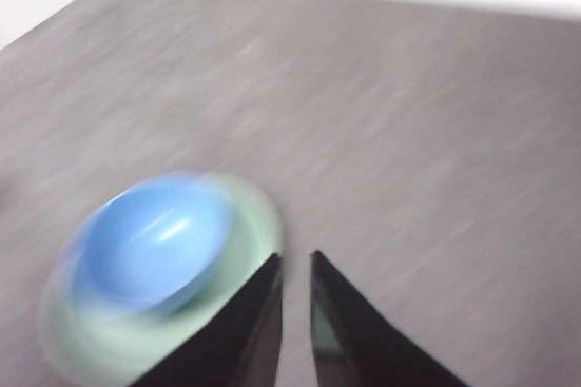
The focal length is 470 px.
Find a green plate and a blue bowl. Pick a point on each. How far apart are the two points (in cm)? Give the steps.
Green plate: at (101, 355), depth ≈ 41.1 cm
Blue bowl: at (146, 251), depth ≈ 46.4 cm
Gap across the image ≈ 8.1 cm
Depth gap = 46.4 - 41.1 = 5.3 cm
Straight-line distance = √(gap across the image² + depth gap²) = √(8.1² + 5.3²) = 9.7 cm
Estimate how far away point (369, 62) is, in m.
0.66
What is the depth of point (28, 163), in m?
0.60
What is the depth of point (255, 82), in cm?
66.6
